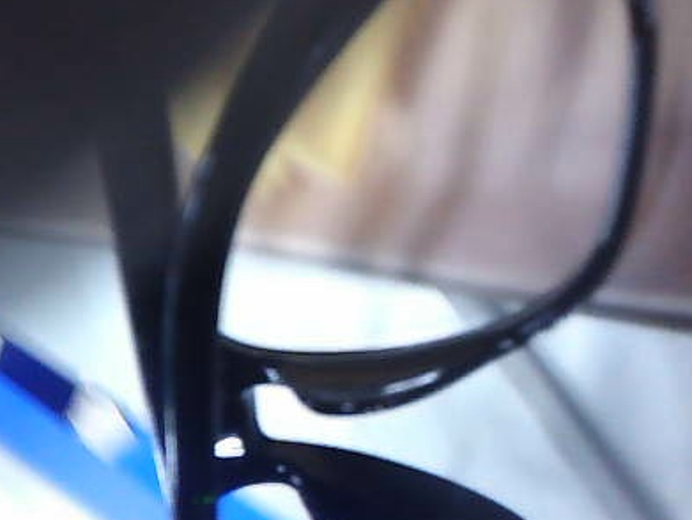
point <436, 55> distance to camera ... 4.0 in
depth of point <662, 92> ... 3.5 in
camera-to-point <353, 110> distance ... 4.5 in
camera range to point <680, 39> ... 3.4 in
